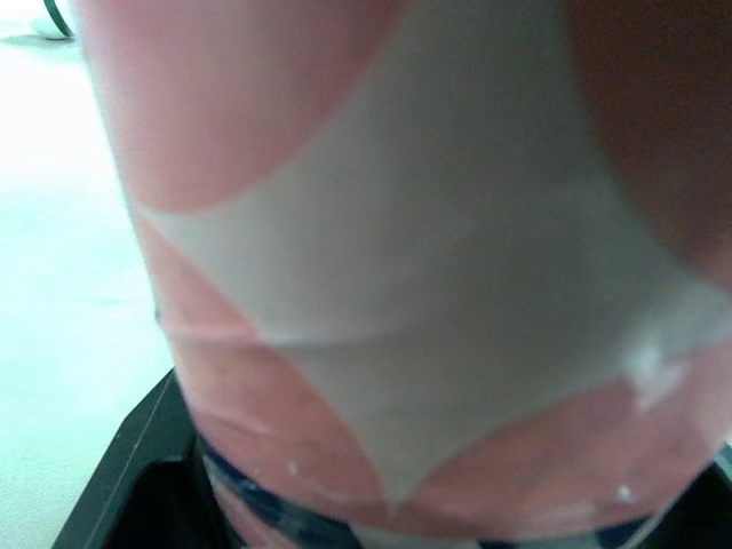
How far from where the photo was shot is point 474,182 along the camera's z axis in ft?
0.199

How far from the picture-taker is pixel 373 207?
0.063 metres

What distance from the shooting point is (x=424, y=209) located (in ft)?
0.202

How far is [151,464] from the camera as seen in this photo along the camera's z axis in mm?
62

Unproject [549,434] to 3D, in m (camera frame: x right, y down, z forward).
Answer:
(0.023, 0.020, 0.056)

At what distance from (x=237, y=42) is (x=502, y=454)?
0.071 m

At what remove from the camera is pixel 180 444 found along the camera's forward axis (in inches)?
2.43

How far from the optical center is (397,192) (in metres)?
0.062

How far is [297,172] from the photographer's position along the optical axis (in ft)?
0.213

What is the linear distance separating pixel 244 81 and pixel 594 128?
49 millimetres

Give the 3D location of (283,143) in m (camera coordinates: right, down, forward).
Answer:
(-0.012, -0.019, 0.065)

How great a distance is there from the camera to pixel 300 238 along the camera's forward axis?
0.217 ft

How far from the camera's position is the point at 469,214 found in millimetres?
61

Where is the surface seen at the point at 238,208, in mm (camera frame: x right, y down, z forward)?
(-20, -10, 70)

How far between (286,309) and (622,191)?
0.173 feet
